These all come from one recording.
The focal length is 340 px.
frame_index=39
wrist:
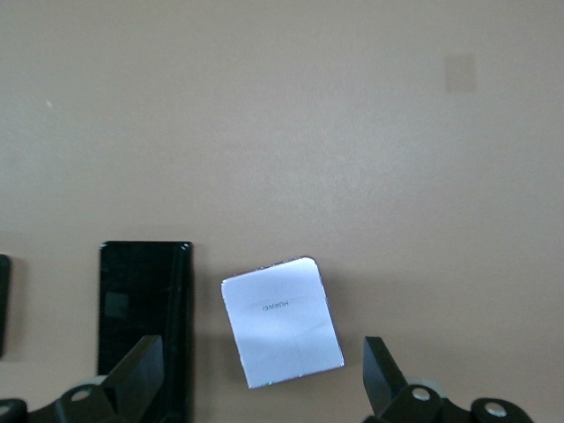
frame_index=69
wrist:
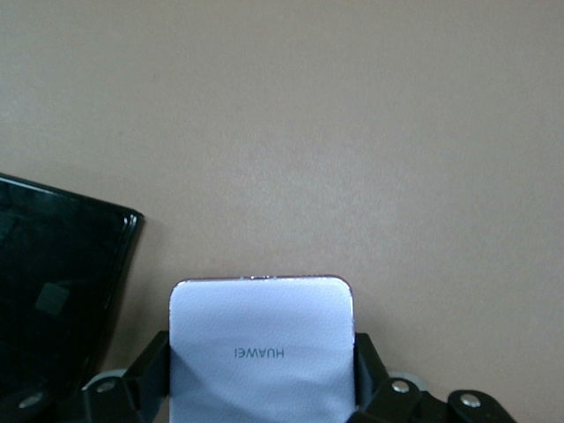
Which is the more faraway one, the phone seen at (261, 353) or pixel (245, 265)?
pixel (245, 265)
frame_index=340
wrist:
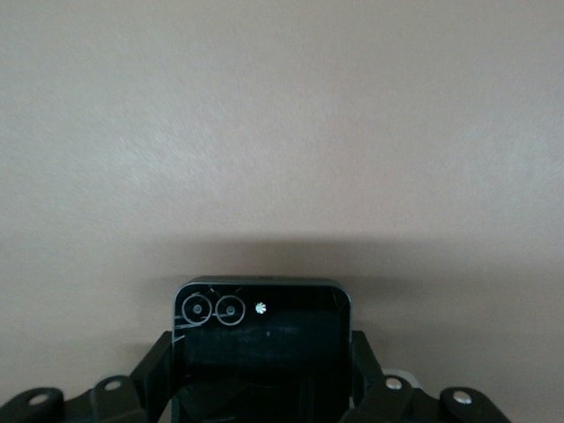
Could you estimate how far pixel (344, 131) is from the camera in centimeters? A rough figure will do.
17
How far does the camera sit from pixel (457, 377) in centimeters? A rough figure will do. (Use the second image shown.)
15
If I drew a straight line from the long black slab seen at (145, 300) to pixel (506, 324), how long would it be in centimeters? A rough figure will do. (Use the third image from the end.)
28
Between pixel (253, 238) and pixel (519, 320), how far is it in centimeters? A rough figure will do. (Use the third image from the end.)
22
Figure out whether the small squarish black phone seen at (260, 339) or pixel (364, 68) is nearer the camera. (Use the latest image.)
small squarish black phone seen at (260, 339)
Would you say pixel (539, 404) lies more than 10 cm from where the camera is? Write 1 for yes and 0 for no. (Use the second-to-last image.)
1
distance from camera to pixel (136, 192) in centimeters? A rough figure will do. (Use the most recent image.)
17
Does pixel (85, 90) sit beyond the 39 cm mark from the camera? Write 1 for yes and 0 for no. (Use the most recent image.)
0
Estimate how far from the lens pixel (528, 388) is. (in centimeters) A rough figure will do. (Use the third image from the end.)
26
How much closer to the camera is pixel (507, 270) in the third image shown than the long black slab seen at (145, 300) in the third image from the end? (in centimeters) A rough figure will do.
8
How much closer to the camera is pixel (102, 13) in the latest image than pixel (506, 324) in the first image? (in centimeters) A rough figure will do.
10
